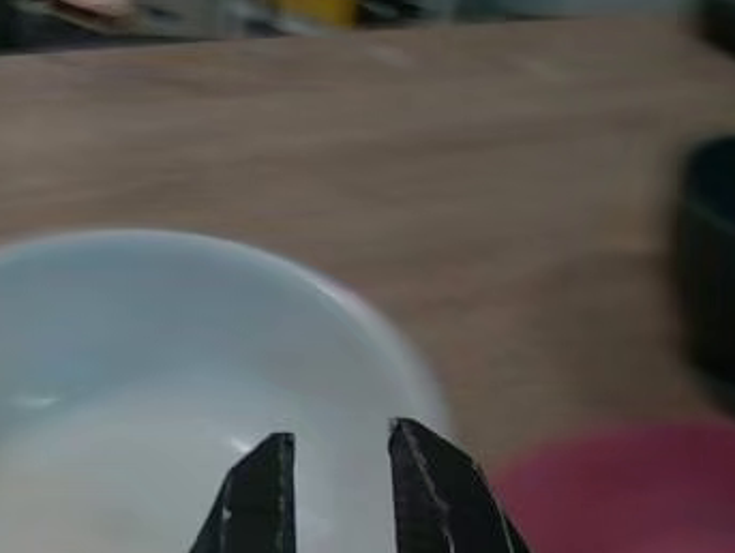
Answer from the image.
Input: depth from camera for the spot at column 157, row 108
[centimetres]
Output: It's roughly 45 centimetres from the lens.
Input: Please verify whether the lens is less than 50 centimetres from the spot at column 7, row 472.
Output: Yep
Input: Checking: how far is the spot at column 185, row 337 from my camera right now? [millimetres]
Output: It's roughly 253 millimetres from the lens.
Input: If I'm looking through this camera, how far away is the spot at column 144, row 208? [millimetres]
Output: Close to 365 millimetres.
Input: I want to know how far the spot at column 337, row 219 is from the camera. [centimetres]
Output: Roughly 38 centimetres from the viewpoint.
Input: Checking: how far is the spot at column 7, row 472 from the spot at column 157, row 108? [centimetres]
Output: That's roughly 27 centimetres.
